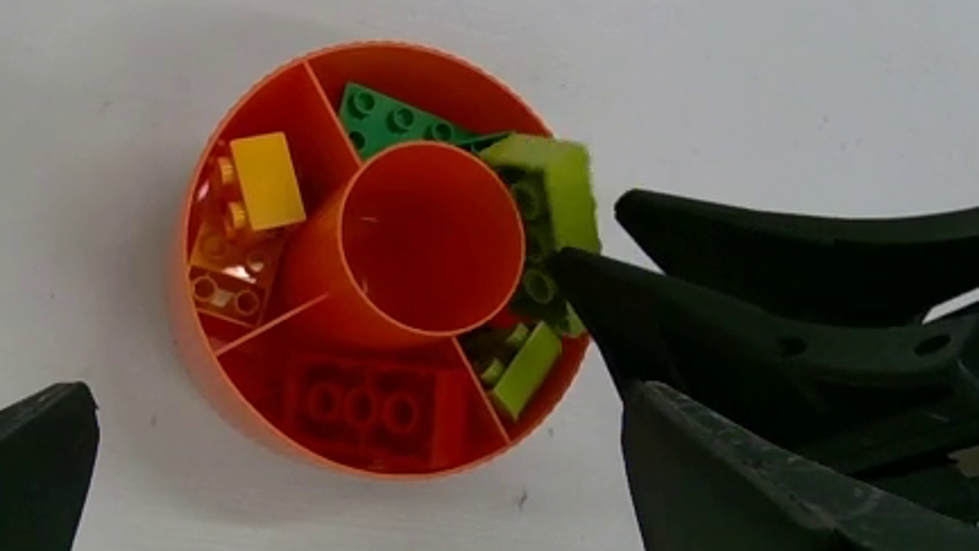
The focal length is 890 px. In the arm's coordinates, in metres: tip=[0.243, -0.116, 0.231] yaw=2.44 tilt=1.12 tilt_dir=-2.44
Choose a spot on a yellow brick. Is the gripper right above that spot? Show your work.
Yellow brick: at (261, 157)
Where the gripper would land: (190, 453)
Offset right in the image ≈ 0.009 m
Offset up in the image ≈ 0.094 m
Image right, in the arm's axes = (cos(yaw), sin(yaw)) = (cos(2.44), sin(2.44)) = (-0.764, 0.645)
Image up, in the arm's axes = (-sin(yaw), cos(yaw)) = (-0.645, -0.764)
Move = offset right × image right + offset up × image up = 0.009 × (-0.764, 0.645) + 0.094 × (-0.645, -0.764) = (-0.068, -0.066) m
New position = tip + move = (0.243, -0.116) + (-0.068, -0.066) = (0.175, -0.182) m
Distance to move = √((-0.068)² + (-0.066)²) = 0.095 m
Lined up (within 0.02 m)? 0.095 ≥ 0.02, so no
